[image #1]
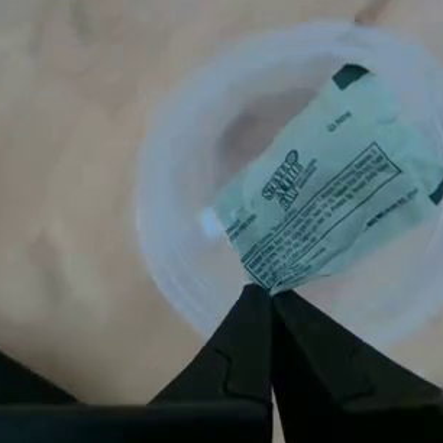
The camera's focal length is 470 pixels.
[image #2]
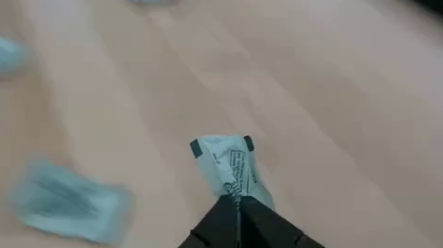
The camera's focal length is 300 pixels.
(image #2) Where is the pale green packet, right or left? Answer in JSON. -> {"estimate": "left"}
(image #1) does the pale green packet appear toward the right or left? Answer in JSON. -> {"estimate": "right"}
